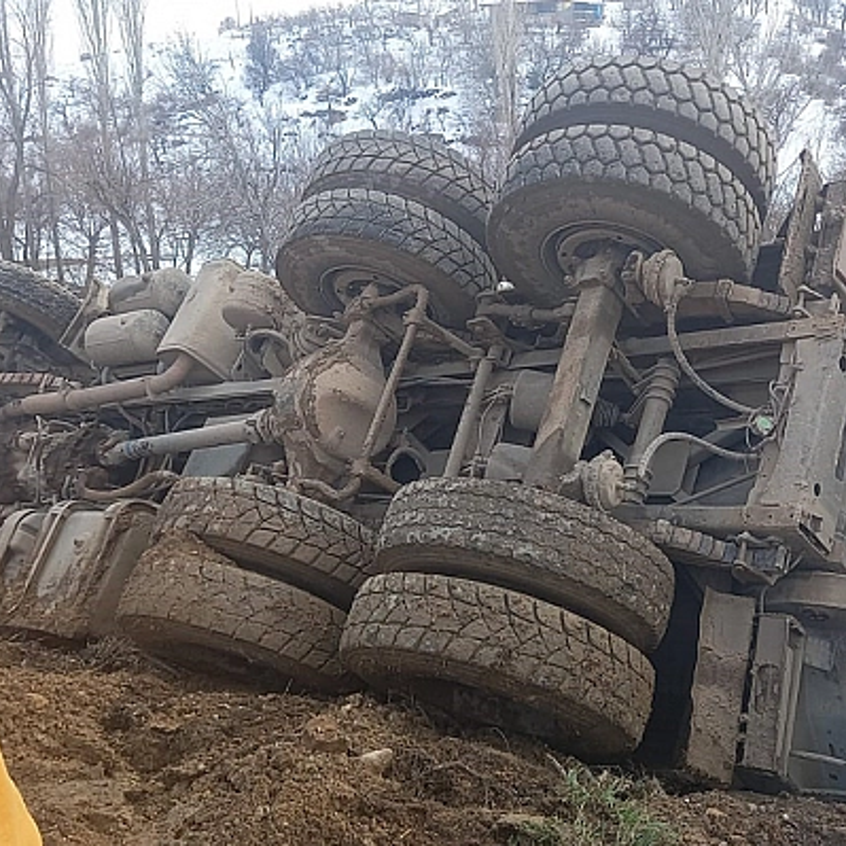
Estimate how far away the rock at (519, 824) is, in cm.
263.3
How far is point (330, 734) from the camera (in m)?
3.064
